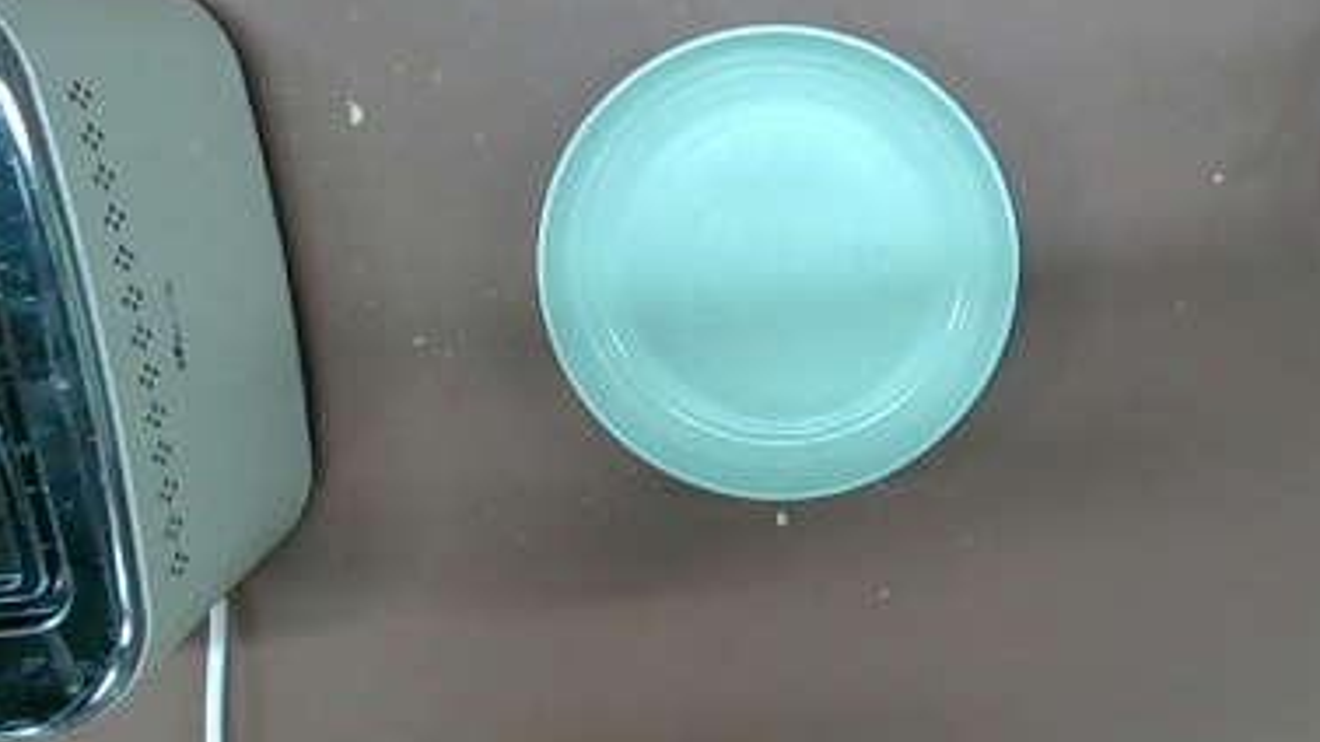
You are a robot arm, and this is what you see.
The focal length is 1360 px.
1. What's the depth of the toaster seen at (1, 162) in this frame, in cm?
Roughly 39.8 centimeters
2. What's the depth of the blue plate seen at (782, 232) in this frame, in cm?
Roughly 57.8 centimeters
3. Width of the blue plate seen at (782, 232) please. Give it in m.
Roughly 0.199 meters
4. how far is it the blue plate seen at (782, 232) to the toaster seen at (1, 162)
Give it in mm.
Roughly 292 millimeters
